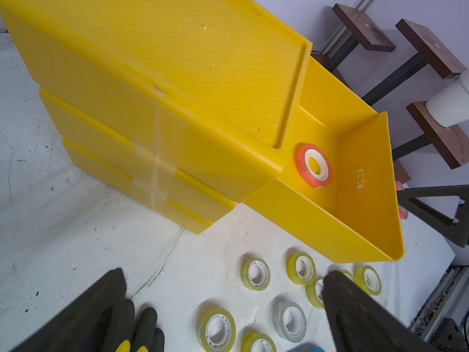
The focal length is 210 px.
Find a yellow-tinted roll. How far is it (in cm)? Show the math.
Pixel: (216, 315)
Edge pixels: (196, 329), (235, 329)
Apparent span = 235 - 196 = 39 px
Actual span ≈ 5.1 cm
Depth = focal length · actual span / apparent span = 210 · 5.1 / 39 = 27.5 cm
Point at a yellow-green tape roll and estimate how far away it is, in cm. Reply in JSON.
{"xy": [367, 279], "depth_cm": 39.1}
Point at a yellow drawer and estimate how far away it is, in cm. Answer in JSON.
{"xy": [81, 128], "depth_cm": 19.2}
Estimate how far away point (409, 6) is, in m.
0.55
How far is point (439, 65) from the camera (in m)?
0.41
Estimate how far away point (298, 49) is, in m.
0.23
